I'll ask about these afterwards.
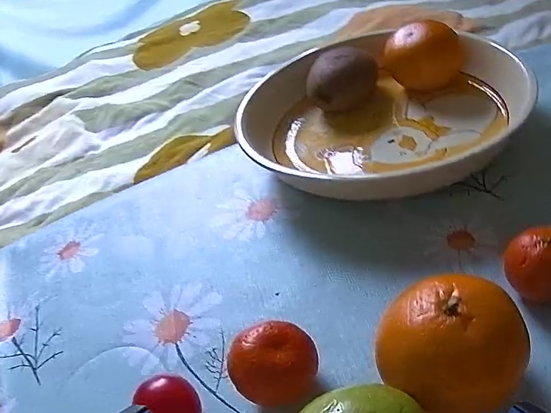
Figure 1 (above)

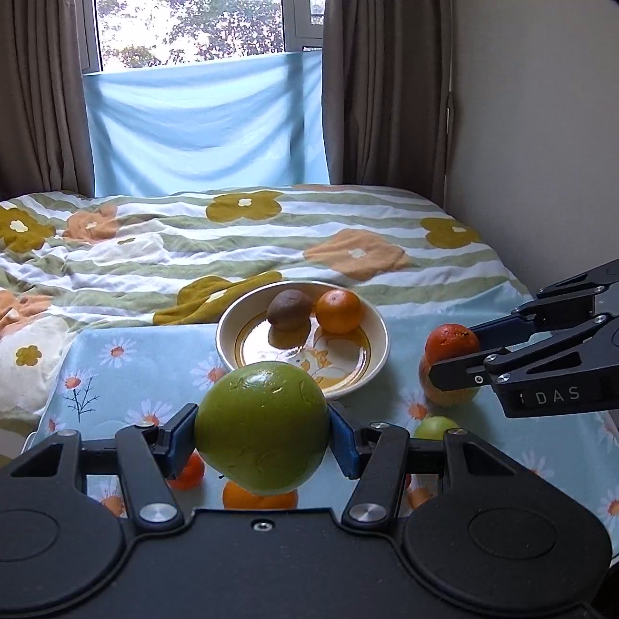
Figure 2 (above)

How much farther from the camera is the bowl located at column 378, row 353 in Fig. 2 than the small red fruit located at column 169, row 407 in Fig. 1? 15.2 cm
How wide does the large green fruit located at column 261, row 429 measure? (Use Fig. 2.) 4.8 cm
